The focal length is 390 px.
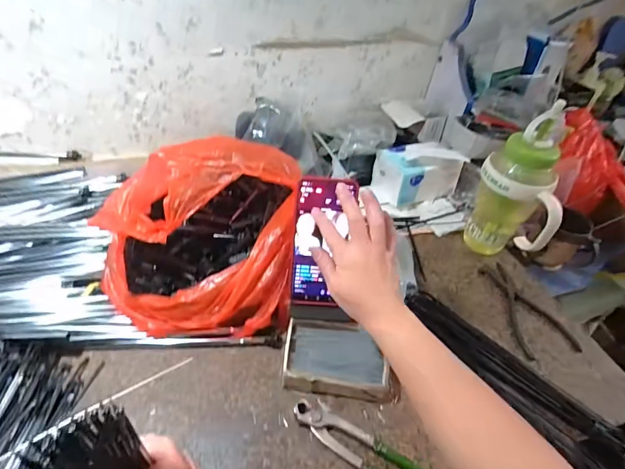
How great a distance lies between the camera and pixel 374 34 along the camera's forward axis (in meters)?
0.75

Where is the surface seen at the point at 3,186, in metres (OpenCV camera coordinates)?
(-0.529, -0.081, 0.651)

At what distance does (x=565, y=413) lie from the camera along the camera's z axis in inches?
19.26

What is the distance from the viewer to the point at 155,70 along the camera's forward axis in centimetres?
65.9

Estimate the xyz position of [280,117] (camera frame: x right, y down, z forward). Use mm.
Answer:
(-58, -209, 690)

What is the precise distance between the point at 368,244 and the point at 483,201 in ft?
1.16

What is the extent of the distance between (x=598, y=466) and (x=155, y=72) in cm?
85.3

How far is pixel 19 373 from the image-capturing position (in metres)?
0.43

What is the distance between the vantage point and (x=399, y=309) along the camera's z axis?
1.290 feet

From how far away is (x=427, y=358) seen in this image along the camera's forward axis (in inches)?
14.23

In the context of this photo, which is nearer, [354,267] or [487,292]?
[354,267]

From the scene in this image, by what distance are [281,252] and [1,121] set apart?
540mm

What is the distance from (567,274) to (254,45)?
0.73 meters

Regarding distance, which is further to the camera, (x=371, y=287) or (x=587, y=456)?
(x=587, y=456)

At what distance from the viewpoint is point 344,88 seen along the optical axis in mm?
810

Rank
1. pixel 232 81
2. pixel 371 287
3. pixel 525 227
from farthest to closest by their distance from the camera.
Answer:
pixel 525 227 > pixel 232 81 > pixel 371 287

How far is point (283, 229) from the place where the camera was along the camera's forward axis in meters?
0.51

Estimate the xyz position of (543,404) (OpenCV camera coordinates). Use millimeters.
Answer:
(295, 217, 498)

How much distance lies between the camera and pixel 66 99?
2.115 ft

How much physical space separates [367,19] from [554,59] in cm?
40.8

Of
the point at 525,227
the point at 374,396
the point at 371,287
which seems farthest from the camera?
the point at 525,227

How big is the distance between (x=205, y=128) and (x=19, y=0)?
13.05 inches

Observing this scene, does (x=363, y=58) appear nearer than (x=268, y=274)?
No
